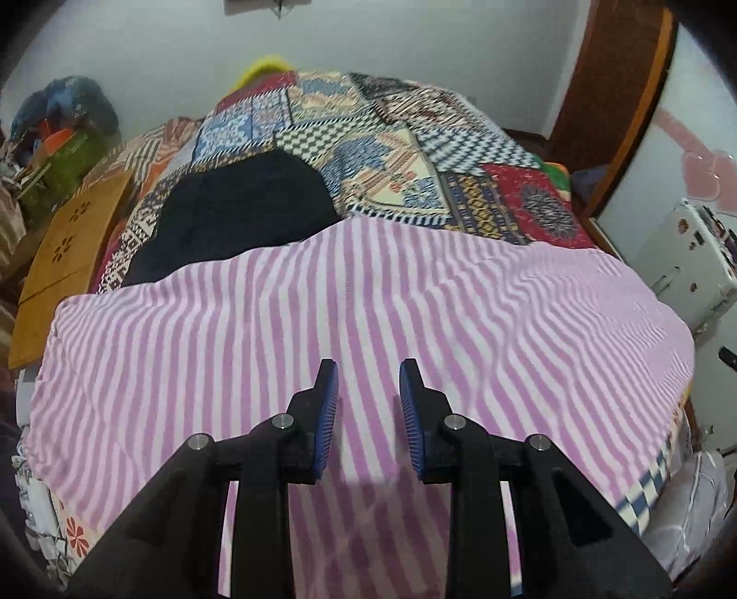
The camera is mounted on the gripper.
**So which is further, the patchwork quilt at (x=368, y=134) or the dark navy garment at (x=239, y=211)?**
patchwork quilt

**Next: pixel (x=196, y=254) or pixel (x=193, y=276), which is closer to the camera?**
pixel (x=193, y=276)

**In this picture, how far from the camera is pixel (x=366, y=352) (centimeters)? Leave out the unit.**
15.8

